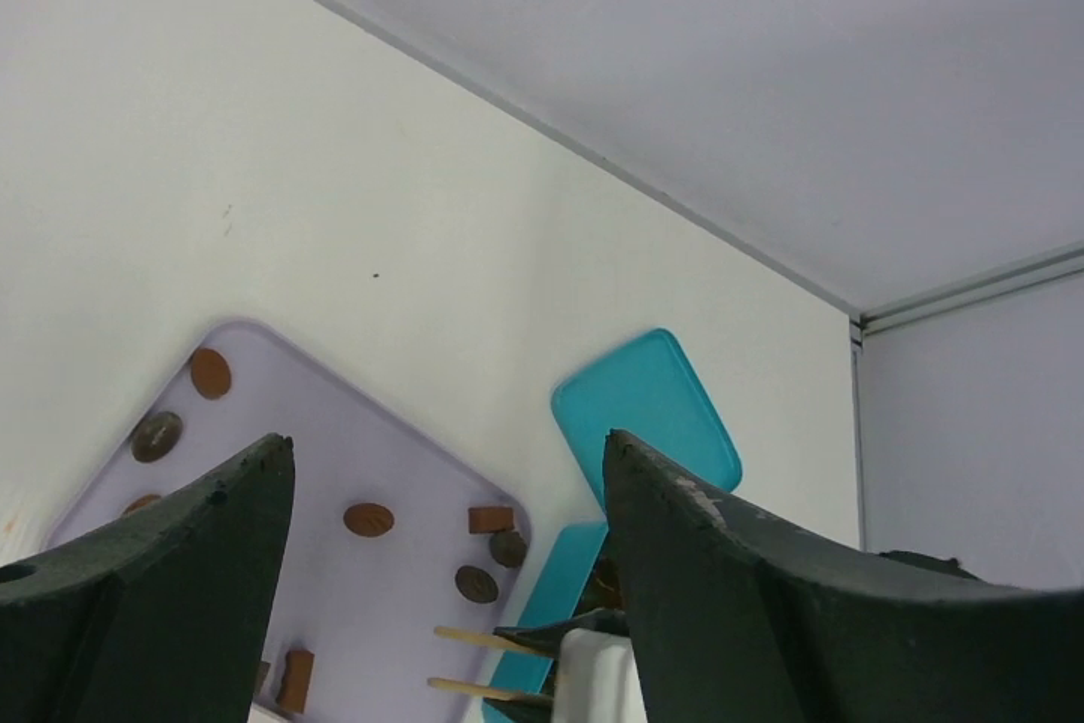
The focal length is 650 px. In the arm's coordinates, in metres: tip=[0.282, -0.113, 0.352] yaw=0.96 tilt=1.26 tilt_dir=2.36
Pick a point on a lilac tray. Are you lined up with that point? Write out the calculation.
Lilac tray: at (368, 594)
Where the gripper would land if lowered straight down: (210, 539)
Gap right in the picture ≈ 0.114 m
Gap up in the picture ≈ -0.035 m
Picture right, in the arm's axes = (cos(yaw), sin(yaw)) = (cos(0.96), sin(0.96)) = (0.574, 0.819)
Picture up, in the arm's axes = (-sin(yaw), cos(yaw)) = (-0.819, 0.574)
Move = gap right × picture right + gap up × picture up = 0.114 × (0.574, 0.819) + (-0.035) × (-0.819, 0.574) = (0.094, 0.073) m
New position = tip + move = (0.282, -0.113) + (0.094, 0.073) = (0.376, -0.040) m
Length of the move = √(0.094² + 0.073²) = 0.119 m
Lined up (within 0.02 m)? 0.119 ≥ 0.02, so no
